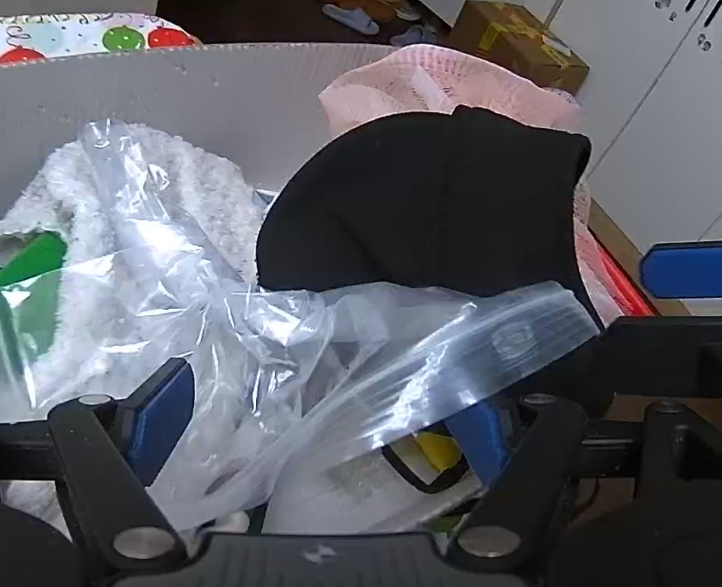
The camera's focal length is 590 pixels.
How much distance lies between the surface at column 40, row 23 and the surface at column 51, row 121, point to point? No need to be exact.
23 cm
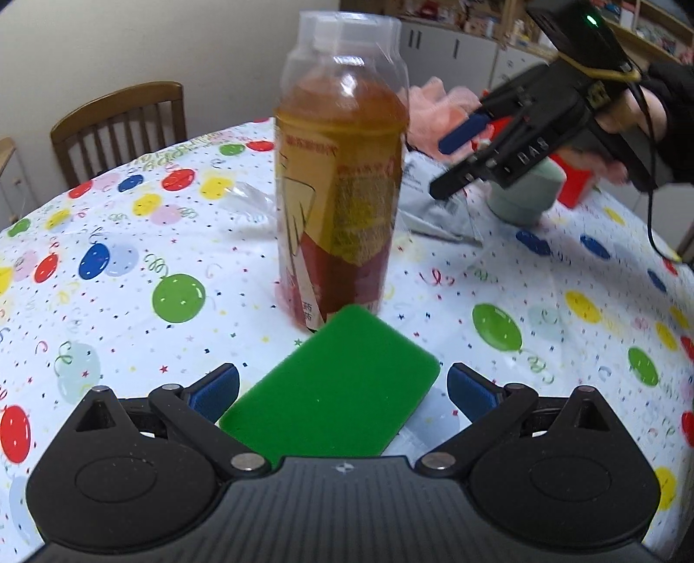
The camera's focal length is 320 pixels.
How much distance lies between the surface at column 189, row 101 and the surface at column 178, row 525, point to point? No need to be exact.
120 cm
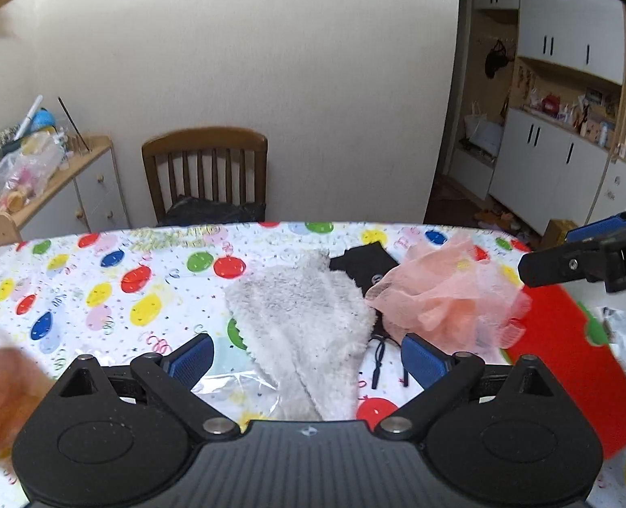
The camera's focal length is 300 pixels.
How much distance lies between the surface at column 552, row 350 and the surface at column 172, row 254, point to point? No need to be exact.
46 cm
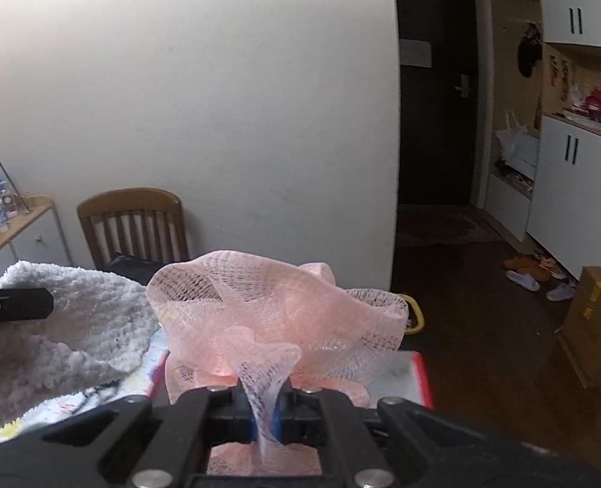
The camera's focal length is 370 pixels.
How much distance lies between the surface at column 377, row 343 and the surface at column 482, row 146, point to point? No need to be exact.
298 cm
